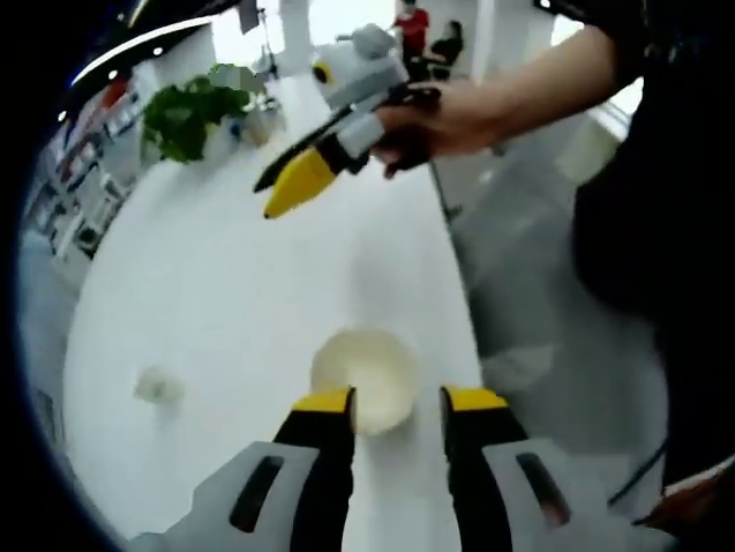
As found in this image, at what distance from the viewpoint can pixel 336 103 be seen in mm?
188

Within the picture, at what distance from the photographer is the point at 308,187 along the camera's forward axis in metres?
0.139

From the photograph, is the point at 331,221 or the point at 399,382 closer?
the point at 399,382

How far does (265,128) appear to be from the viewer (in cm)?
55.5

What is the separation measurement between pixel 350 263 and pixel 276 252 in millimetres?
118

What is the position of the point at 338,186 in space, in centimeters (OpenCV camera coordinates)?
(-5.4, -16.1, 42.2)

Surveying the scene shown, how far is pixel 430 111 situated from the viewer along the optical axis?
0.160 meters

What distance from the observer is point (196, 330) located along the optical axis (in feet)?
0.950

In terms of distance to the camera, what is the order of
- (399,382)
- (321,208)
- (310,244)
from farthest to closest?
(321,208) → (310,244) → (399,382)

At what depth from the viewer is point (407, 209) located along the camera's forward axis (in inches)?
14.78

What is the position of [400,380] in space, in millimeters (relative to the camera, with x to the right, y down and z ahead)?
(21, 67, 147)

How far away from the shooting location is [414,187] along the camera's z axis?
0.405m

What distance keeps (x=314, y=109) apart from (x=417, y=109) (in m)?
0.744

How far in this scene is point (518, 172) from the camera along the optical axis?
24.6 cm

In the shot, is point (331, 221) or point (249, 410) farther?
point (331, 221)

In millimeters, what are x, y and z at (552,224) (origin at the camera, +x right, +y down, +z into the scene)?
(196, -58, 205)

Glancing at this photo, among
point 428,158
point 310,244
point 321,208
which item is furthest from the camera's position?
point 321,208

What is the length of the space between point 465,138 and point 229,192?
491 millimetres

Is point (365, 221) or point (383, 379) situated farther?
point (365, 221)

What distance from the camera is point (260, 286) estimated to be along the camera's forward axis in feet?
1.051

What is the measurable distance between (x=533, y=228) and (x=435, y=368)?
0.194m

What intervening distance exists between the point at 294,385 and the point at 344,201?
0.290 meters

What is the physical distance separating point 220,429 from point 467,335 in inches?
12.71
